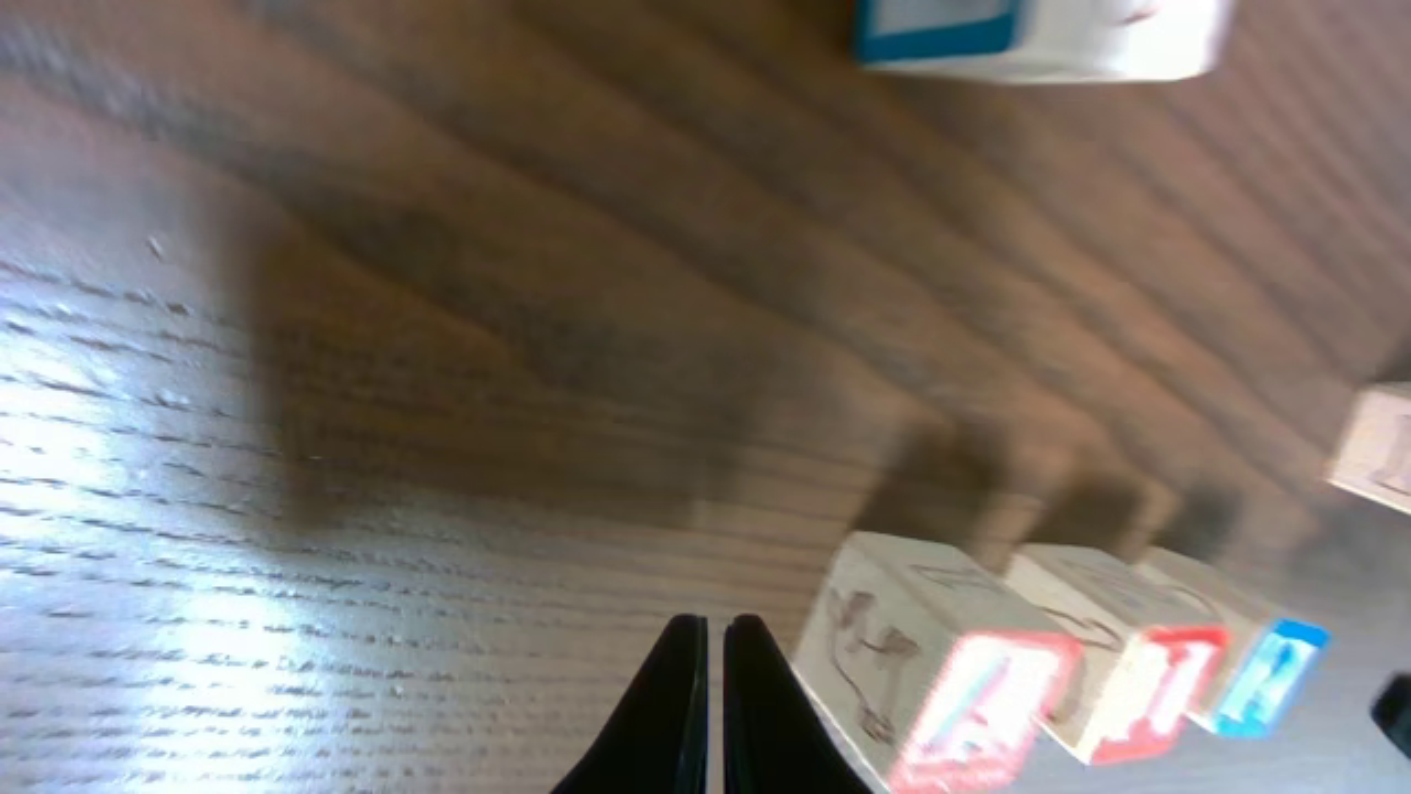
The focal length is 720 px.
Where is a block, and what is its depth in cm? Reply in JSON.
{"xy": [933, 660], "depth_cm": 10.7}
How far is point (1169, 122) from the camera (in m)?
0.13
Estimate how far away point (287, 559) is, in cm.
8.9
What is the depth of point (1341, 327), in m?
0.18
